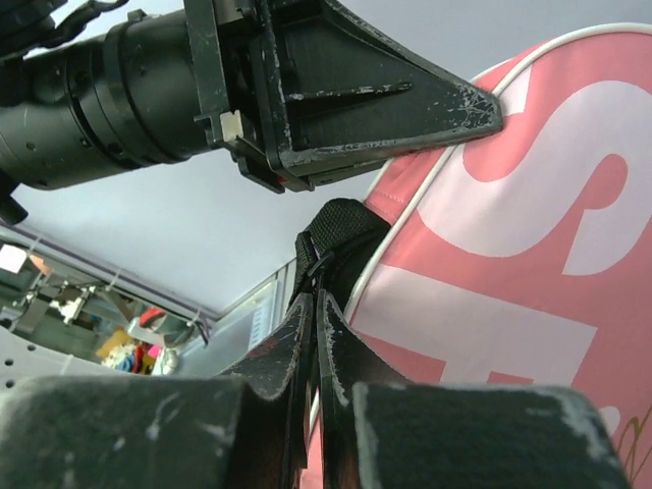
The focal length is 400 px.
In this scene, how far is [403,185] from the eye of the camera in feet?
0.497

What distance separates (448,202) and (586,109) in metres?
0.061

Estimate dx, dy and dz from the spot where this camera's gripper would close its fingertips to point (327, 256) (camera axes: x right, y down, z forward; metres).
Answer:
(0.004, -0.017, 0.001)

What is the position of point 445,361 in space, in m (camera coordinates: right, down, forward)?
(0.046, 0.043, 0.153)

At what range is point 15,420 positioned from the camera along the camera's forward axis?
3.2 centimetres

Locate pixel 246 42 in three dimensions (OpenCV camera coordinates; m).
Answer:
(-0.028, -0.072, 0.139)

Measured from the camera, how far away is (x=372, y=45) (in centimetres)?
14.8

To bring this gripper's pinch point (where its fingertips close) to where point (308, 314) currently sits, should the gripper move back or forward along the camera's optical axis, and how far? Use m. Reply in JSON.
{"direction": "back", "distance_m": 0.030}

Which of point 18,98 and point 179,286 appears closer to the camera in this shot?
point 18,98

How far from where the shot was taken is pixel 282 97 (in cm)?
13.9

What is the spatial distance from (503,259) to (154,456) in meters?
0.142

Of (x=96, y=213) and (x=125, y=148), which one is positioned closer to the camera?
(x=125, y=148)

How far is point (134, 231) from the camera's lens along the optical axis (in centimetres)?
67.2

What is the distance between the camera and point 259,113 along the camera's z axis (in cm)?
14.1

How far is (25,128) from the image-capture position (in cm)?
15.7

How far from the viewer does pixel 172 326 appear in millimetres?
912

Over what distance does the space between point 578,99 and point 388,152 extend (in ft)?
0.232

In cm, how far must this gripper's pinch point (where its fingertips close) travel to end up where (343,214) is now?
3.5

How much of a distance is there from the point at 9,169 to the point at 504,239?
8.05 inches

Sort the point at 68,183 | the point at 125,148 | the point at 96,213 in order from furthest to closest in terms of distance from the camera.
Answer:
the point at 96,213 > the point at 68,183 > the point at 125,148

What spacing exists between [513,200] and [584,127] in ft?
0.124

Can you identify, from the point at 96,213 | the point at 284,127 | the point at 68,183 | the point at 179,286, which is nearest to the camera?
the point at 284,127

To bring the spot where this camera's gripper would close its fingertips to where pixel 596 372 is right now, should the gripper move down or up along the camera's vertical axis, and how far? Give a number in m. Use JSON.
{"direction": "down", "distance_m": 0.031}

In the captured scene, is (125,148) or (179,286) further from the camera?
(179,286)

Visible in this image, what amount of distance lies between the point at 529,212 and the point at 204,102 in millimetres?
121

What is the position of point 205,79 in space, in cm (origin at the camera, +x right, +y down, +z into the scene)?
(-4.0, -5.5, 13.1)

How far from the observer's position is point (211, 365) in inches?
29.97
